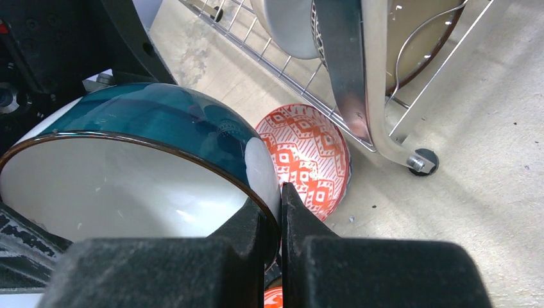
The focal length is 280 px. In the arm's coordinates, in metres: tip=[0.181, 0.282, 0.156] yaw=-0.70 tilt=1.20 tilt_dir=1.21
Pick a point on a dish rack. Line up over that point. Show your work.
Dish rack: at (380, 138)
Going straight down, the gripper lands at: (377, 195)
Offset right in the picture ~ 0.056 m
Offset up in the picture ~ 0.019 m
Picture right, in the arm's axes = (cos(yaw), sin(yaw)) = (cos(-0.70), sin(-0.70)) = (0.765, -0.644)
Picture up, in the arm's axes = (-sin(yaw), cos(yaw)) = (0.644, 0.765)
Move = offset right * picture right + offset up * picture up = 0.056 * (0.765, -0.644) + 0.019 * (0.644, 0.765) = (0.055, -0.022) m
New position = tip + move = (0.181, 0.282) + (0.055, -0.022) = (0.236, 0.260) m
Length of the move = sqrt(0.055**2 + (-0.022)**2) = 0.059 m
Already lined up (within 0.02 m)? 0.059 >= 0.02, so no
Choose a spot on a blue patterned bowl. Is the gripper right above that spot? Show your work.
Blue patterned bowl: at (144, 187)
Going straight down, the gripper lands at: (377, 195)
Offset right in the picture ~ -0.065 m
Offset up in the picture ~ 0.001 m
Picture right, in the arm's axes = (cos(yaw), sin(yaw)) = (cos(-0.70), sin(-0.70)) = (0.765, -0.644)
Picture up, in the arm's axes = (-sin(yaw), cos(yaw)) = (0.644, 0.765)
Move = offset right * picture right + offset up * picture up = -0.065 * (0.765, -0.644) + 0.001 * (0.644, 0.765) = (-0.049, 0.043) m
New position = tip + move = (0.181, 0.282) + (-0.049, 0.043) = (0.132, 0.325) m
Length of the move = sqrt((-0.049)**2 + 0.043**2) = 0.065 m
Lined up (within 0.02 m)? 0.065 >= 0.02, so no
